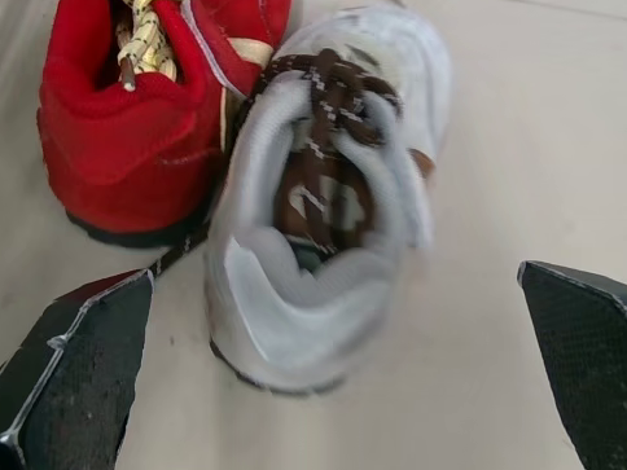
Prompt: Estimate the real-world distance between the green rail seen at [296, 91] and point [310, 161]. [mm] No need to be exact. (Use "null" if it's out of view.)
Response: null

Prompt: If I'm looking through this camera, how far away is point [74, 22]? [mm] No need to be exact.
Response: About 143 mm

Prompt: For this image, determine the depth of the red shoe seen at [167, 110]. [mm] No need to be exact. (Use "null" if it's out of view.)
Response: About 141 mm

